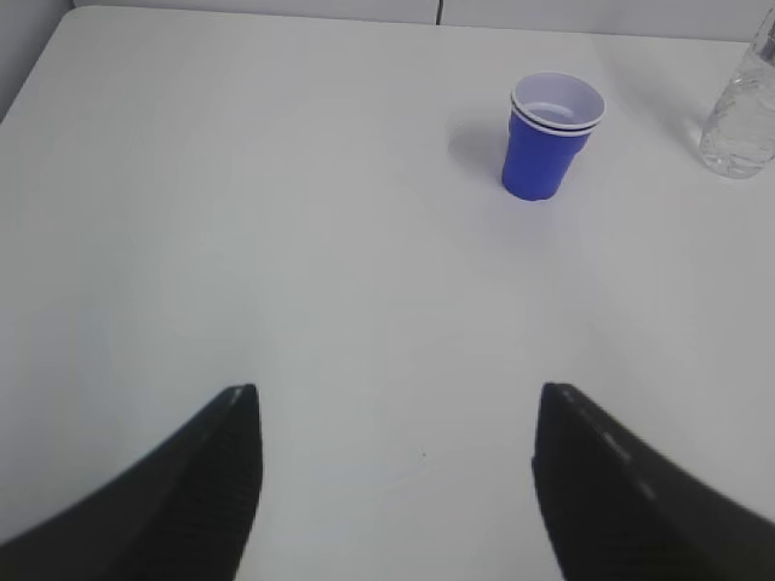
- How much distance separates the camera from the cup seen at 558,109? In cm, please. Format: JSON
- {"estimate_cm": 51.3}
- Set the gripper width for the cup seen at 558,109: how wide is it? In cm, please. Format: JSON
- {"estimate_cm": 6.1}
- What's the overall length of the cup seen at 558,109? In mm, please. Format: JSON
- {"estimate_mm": 105}
